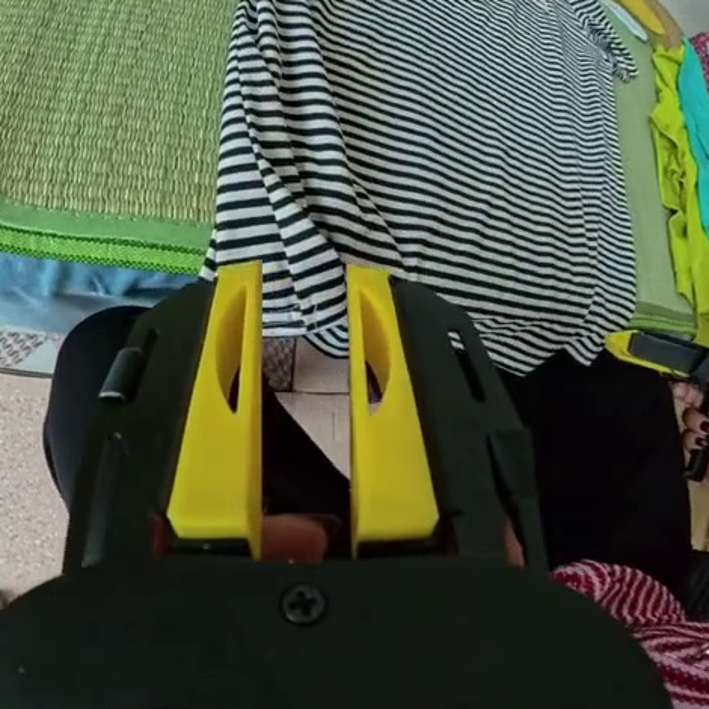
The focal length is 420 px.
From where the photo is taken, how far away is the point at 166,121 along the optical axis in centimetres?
25.6

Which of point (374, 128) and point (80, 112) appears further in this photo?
point (374, 128)

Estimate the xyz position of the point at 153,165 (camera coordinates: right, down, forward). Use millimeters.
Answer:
(-139, -129, 251)

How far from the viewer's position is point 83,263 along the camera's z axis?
0.804 feet

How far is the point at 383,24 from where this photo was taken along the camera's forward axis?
35.7 centimetres

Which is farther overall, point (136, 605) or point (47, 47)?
point (47, 47)

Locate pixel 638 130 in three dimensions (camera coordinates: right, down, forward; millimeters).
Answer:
(609, -432, 694)

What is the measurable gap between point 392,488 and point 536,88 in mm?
619

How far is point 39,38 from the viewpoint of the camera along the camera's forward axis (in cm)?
20.1

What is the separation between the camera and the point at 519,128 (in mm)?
461

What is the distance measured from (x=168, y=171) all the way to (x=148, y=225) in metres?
0.043

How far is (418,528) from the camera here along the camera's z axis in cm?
6.9

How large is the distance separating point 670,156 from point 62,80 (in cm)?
107.6

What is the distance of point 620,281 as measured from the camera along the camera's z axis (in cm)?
55.8

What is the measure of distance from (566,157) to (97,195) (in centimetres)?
56.7

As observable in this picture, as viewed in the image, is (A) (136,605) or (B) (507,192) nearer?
(A) (136,605)

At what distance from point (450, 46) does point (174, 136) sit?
35.3 centimetres

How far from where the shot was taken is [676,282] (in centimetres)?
71.1

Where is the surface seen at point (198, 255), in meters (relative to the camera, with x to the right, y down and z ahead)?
(-0.106, -0.066, 0.270)

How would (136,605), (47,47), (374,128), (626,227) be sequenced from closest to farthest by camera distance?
(136,605), (47,47), (374,128), (626,227)

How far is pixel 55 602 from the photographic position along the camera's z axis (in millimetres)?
46

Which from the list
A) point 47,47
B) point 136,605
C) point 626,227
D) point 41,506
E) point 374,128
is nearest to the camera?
point 136,605

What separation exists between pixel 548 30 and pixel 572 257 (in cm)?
39.8
